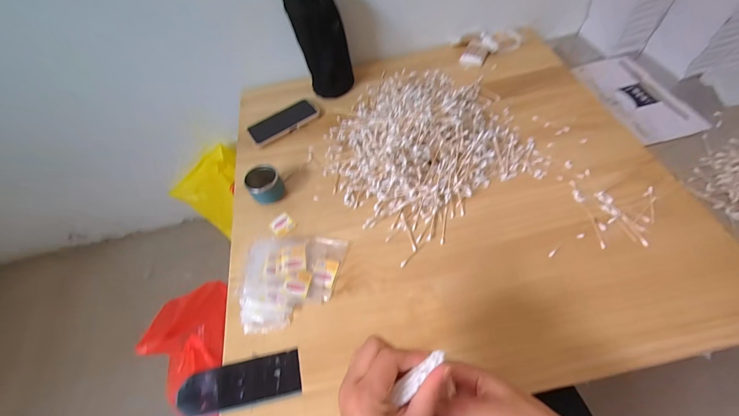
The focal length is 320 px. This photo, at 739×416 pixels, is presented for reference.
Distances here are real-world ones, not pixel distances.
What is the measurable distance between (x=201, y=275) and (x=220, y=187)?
40.6 cm

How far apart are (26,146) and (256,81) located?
625 mm

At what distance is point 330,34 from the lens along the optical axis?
65.1cm

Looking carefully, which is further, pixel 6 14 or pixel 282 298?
pixel 6 14

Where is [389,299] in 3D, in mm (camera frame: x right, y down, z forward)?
(31, 142, 487)

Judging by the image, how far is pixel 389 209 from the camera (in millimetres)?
568

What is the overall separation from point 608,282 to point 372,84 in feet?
2.03

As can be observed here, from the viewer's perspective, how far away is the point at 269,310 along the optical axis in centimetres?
47.7

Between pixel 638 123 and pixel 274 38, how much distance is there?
3.204 ft

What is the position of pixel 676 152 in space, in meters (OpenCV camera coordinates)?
(0.626, -0.113, 0.644)

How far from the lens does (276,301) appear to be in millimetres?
482

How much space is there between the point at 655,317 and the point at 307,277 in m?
0.50

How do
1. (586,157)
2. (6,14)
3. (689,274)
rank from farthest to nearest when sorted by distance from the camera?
(6,14) > (586,157) > (689,274)

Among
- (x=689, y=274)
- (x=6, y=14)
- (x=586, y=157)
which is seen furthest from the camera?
(x=6, y=14)

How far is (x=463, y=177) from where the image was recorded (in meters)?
0.57

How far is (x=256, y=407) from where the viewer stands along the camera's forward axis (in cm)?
42.5

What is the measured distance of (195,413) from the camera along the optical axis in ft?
1.41

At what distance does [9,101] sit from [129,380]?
0.98 meters

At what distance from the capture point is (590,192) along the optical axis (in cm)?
54.7

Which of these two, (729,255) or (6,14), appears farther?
(6,14)

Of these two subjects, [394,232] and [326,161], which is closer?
[394,232]

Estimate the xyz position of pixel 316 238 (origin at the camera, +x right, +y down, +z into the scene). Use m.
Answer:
(-0.093, 0.053, 0.554)

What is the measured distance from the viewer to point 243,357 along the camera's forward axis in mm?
459
